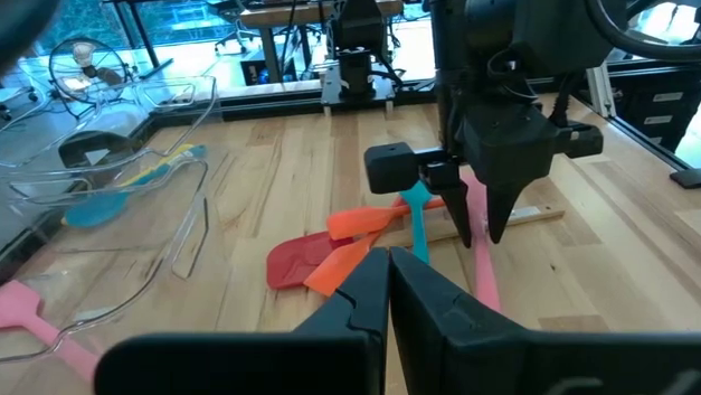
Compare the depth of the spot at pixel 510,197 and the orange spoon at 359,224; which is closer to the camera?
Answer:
the spot at pixel 510,197
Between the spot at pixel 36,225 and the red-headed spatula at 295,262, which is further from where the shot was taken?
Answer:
the spot at pixel 36,225
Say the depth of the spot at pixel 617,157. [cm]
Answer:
around 43.9 cm
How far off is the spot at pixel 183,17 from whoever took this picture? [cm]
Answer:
around 366.3 cm
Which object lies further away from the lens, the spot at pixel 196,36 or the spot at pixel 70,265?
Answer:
the spot at pixel 196,36
